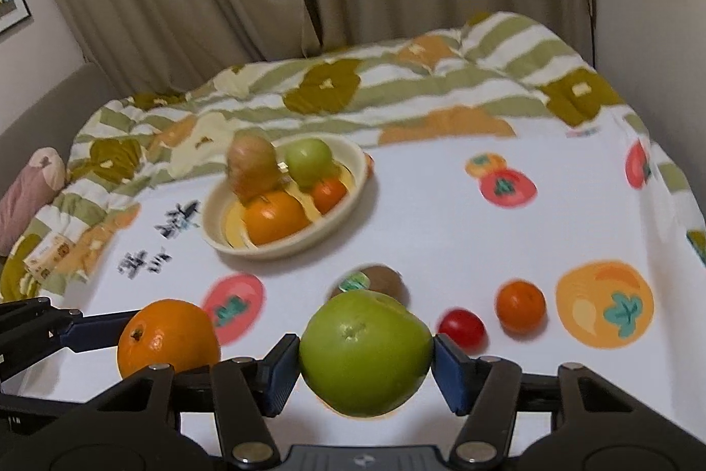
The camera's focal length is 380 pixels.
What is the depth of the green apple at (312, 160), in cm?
42.9
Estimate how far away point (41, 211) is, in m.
0.894
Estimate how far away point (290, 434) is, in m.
0.257
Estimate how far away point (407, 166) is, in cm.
43.6
